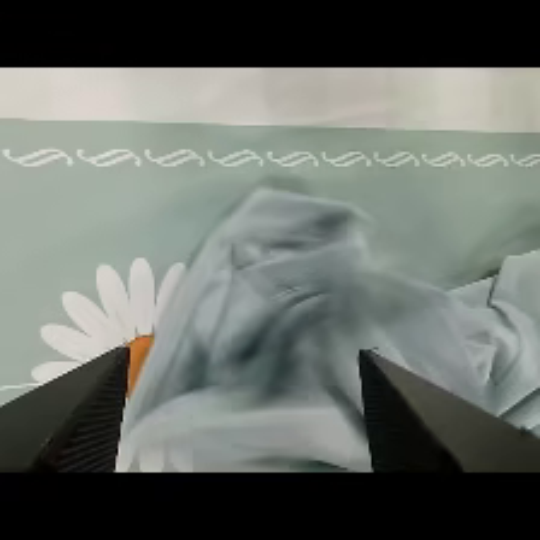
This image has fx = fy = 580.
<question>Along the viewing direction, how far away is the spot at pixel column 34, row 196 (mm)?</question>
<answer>roughly 290 mm</answer>
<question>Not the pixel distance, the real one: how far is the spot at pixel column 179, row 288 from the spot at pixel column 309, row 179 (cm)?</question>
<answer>roughly 10.0 cm</answer>
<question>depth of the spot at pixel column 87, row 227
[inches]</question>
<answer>roughly 11.8 in</answer>
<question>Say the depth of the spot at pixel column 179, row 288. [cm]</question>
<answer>roughly 31.8 cm</answer>
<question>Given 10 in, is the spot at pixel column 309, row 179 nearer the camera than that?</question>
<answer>no</answer>
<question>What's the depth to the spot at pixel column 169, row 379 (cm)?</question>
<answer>roughly 31.5 cm</answer>
